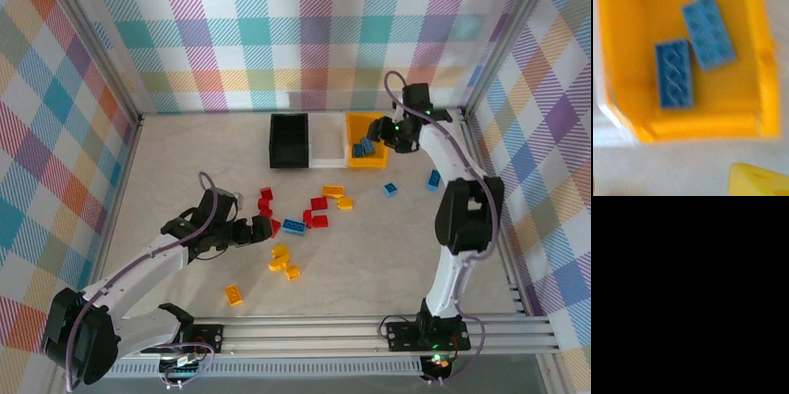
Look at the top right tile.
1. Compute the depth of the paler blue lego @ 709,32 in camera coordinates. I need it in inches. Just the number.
8.3
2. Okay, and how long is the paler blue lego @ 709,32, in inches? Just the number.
2.5
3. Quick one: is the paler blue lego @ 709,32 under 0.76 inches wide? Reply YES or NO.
NO
